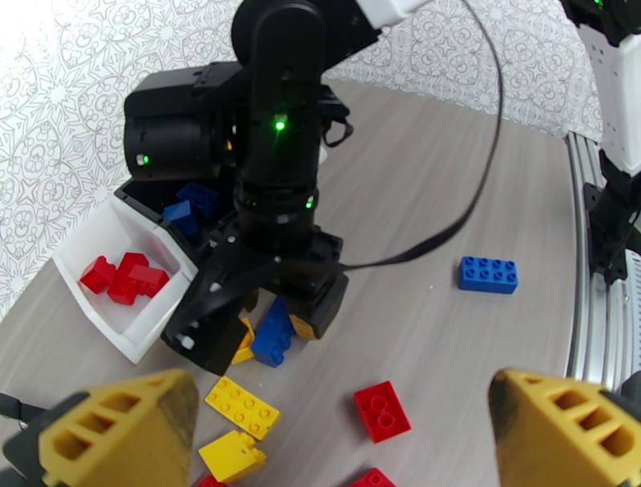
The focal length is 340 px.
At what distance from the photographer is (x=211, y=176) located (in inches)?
7.32

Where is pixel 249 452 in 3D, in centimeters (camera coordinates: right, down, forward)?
(-6.6, 16.6, 20.4)

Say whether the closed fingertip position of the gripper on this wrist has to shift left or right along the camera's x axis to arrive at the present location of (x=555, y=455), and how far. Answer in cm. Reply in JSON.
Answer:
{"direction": "right", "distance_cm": 4.9}

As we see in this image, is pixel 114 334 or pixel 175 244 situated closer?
pixel 114 334

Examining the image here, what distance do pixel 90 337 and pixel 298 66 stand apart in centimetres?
37.9

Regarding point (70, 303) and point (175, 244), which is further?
point (70, 303)

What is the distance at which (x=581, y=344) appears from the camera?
10.52 inches

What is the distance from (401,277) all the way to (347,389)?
0.13m

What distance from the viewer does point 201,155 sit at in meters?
0.17

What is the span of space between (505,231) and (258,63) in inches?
14.18

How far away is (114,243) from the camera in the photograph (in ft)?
1.21

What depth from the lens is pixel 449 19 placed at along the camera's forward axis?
22.52 inches

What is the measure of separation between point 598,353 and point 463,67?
626mm

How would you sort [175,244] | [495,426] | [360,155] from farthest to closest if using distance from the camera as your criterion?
[360,155] > [175,244] > [495,426]

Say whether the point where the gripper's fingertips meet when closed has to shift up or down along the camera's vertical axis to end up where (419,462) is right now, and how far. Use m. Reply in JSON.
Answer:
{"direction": "down", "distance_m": 0.140}

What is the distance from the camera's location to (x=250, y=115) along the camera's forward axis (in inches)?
6.65

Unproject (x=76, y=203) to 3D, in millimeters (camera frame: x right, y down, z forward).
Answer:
(-460, -51, 444)

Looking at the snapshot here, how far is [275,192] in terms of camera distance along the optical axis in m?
0.20

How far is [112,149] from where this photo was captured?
1.584 ft

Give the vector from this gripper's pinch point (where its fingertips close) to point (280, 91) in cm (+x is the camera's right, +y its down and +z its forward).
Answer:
(-2.9, -11.5, 5.6)

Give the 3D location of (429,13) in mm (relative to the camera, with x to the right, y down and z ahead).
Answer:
(203, -478, 584)

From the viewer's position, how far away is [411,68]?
27.51 inches

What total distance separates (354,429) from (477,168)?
1.321 ft

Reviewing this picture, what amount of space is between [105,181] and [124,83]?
18.1cm

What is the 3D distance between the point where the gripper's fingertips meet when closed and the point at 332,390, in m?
0.20

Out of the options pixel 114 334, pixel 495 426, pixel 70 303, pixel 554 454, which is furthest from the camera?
pixel 70 303

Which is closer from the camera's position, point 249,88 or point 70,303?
point 249,88
